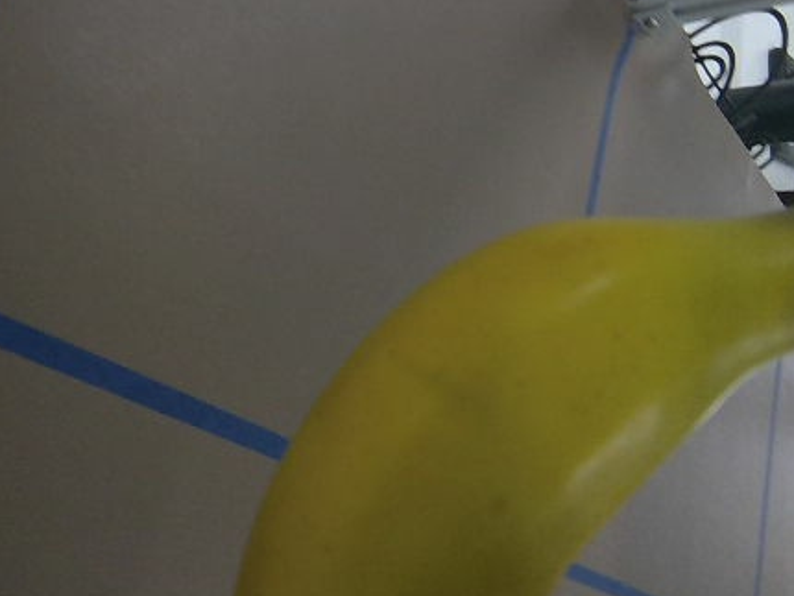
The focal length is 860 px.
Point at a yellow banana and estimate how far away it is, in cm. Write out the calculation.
Position in the image: (540, 460)
Edges: (416, 291), (620, 510)
Size in pixels = √((620 − 416)² + (510 − 291)²) = 299 px
Real size ≈ 5.0 cm
Depth = focal length × real size / size in pixels = 860 × 5.0 / 299 = 14.4 cm
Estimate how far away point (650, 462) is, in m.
0.145
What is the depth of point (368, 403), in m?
0.143
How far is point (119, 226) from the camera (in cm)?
30.6
